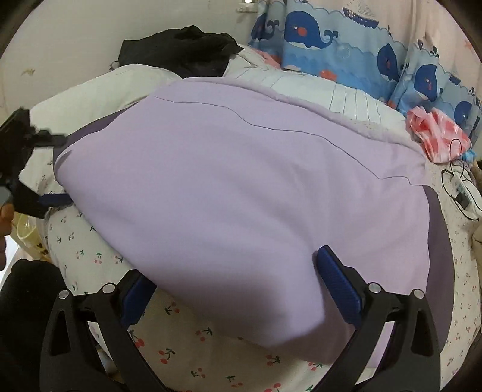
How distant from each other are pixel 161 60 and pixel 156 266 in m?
0.805

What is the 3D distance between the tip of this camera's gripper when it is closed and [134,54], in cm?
89.3

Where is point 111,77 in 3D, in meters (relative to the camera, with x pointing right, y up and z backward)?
(-0.424, 0.396, -0.410)

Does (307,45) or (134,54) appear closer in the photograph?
(134,54)

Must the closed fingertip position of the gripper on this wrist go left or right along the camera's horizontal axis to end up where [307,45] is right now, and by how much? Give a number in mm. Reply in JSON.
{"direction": "right", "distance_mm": 358}

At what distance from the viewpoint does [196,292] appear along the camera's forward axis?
0.325 ft

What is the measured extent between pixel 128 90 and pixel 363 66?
1067 millimetres

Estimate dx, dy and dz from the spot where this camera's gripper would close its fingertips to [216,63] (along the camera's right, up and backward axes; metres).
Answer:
(-0.101, 0.620, -0.529)

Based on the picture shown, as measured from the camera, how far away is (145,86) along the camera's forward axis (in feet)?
1.572

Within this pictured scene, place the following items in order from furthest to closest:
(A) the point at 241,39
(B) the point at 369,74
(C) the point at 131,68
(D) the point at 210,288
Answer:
(A) the point at 241,39 > (B) the point at 369,74 > (C) the point at 131,68 > (D) the point at 210,288

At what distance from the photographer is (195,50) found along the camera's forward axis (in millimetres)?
563

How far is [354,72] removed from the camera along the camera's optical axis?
0.673 meters

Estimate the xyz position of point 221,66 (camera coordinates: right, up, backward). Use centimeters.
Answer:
(-8.1, 57.1, -66.9)

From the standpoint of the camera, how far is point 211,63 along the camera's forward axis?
0.647 metres

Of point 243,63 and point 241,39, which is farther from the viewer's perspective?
point 241,39

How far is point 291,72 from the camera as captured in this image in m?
0.806

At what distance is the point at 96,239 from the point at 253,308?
0.187 m

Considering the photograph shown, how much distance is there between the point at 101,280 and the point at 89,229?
0.070 metres

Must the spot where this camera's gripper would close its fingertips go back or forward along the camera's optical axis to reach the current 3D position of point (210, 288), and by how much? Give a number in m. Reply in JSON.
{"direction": "back", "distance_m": 0.030}

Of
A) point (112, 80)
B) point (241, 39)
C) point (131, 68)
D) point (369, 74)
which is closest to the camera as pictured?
point (112, 80)

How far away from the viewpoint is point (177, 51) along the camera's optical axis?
1.781ft

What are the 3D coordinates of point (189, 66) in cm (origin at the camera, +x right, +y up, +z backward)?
(-20.7, 54.1, -61.6)

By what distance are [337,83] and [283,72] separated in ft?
0.959

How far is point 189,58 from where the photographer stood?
0.602m

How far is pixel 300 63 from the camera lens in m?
0.771

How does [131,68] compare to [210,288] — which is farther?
[131,68]

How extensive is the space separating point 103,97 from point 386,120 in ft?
3.198
